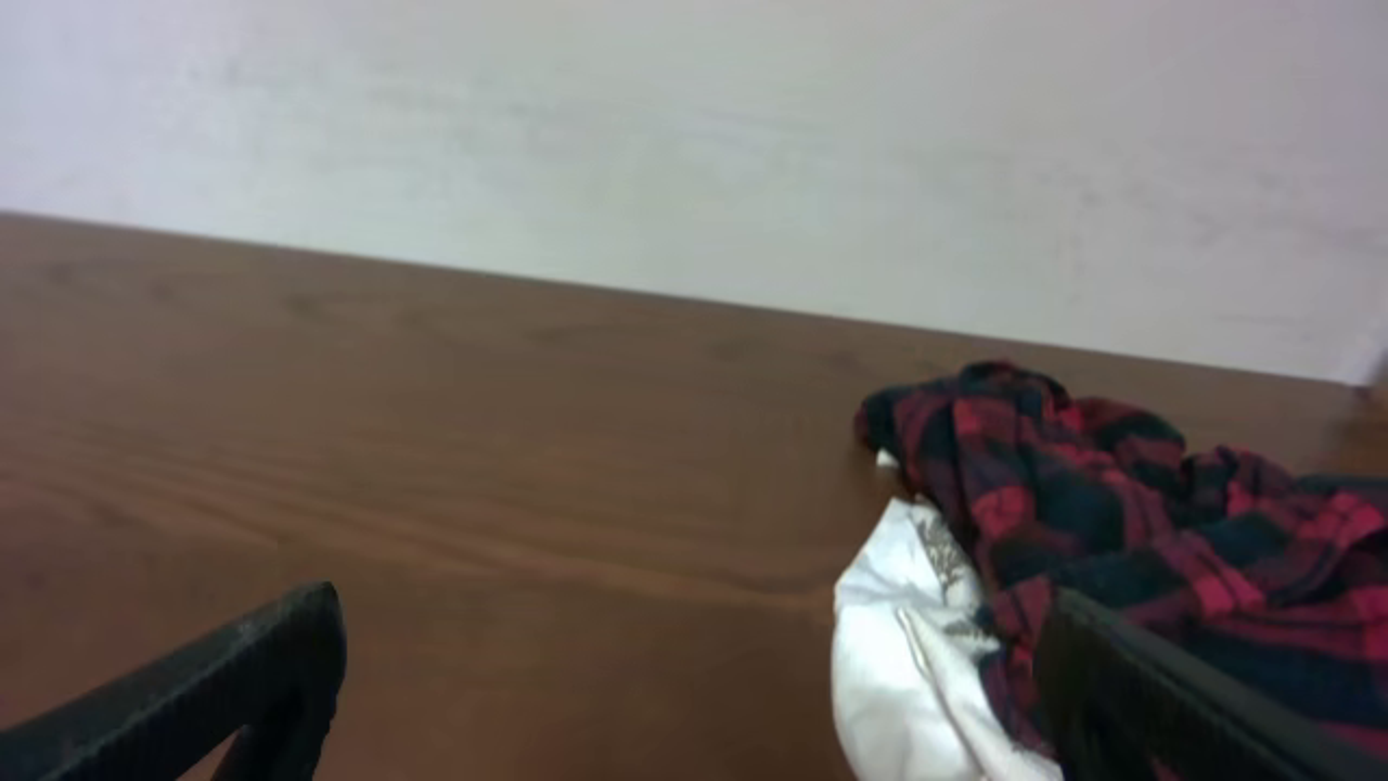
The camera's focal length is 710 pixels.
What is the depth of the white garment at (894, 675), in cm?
29.3
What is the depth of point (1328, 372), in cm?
60.6
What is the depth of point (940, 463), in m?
0.36
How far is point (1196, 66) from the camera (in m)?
0.50
